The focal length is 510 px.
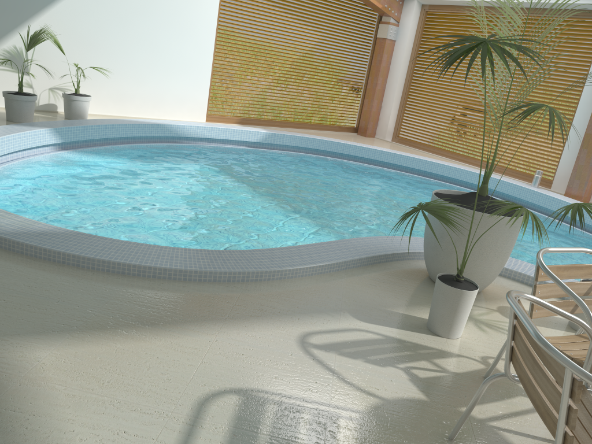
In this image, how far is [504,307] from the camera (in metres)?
3.62

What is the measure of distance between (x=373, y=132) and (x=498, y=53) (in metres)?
9.81

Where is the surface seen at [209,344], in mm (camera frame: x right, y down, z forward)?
(-428, 608, 2536)

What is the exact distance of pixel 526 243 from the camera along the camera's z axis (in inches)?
250

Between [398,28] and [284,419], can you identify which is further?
[398,28]

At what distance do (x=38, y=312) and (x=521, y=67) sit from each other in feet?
8.49

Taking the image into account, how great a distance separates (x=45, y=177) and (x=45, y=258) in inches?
113

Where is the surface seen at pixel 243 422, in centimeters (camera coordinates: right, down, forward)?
(-21, 80, 205)

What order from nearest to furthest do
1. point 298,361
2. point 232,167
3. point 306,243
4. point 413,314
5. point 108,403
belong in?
point 108,403 → point 298,361 → point 413,314 → point 306,243 → point 232,167

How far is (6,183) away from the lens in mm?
5167

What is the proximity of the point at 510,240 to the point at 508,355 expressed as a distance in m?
1.72

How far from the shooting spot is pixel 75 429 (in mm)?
1859

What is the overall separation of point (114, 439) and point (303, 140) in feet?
27.1

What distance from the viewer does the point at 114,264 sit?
308 cm

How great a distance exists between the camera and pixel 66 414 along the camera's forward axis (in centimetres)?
192

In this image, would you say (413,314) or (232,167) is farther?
(232,167)

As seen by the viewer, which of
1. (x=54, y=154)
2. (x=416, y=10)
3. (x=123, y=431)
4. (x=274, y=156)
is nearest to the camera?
(x=123, y=431)

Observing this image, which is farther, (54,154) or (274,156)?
(274,156)

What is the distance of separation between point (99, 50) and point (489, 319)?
23.9 ft

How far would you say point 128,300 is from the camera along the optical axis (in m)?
2.82

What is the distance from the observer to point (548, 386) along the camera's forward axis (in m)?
1.62

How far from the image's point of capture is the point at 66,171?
5926 mm

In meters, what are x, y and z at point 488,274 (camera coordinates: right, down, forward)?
(1.36, 0.37, 3.62)
